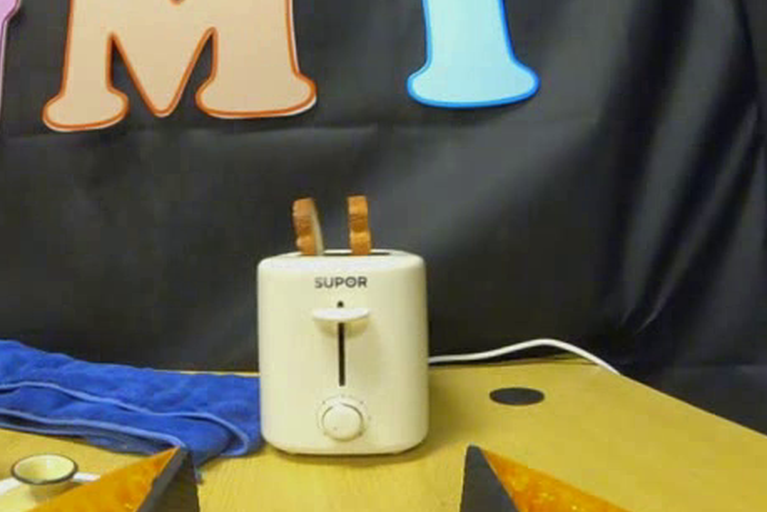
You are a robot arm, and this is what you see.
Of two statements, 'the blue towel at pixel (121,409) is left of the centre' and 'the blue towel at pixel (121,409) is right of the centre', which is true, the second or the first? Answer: The first
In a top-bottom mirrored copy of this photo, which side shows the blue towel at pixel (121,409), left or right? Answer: Left
